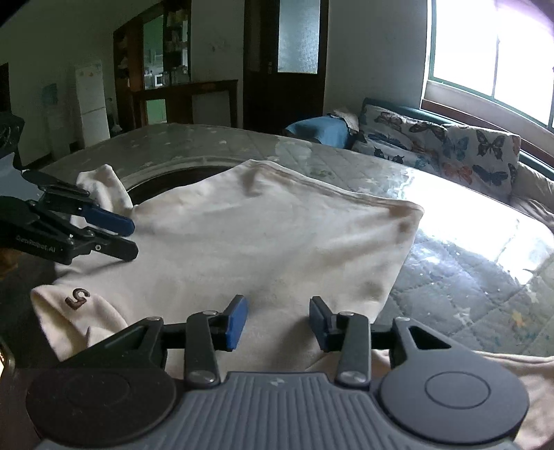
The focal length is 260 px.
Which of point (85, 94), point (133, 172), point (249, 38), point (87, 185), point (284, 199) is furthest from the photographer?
point (85, 94)

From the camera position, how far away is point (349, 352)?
0.068 m

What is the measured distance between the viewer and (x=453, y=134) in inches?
48.68

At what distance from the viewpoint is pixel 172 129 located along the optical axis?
2.163 feet

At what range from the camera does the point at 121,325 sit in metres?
0.143

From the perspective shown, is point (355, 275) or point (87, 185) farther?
point (87, 185)

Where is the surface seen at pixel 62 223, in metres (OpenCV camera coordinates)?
(-0.163, -0.013, 0.145)

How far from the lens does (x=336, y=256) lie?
20.8 cm

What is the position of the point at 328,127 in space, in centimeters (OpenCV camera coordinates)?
(27.5, -61.0, 128.3)

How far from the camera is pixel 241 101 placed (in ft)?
7.567

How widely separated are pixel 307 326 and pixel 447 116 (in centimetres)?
215.6

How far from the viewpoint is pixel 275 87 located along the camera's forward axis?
2.251 metres

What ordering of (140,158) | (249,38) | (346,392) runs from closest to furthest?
(346,392) → (140,158) → (249,38)

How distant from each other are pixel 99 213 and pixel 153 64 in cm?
509.0

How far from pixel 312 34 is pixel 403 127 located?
1.436 metres

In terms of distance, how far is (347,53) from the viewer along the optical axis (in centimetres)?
154.1

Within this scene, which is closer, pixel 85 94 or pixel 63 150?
pixel 85 94

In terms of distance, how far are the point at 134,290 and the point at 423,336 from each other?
19.0 cm

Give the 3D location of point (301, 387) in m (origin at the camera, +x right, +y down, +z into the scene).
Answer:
(0.005, 0.034, 0.052)

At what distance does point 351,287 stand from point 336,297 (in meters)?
0.016

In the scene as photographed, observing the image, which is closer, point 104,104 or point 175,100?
point 175,100

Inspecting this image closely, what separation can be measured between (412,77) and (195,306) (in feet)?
6.548

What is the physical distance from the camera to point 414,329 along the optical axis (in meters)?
0.077
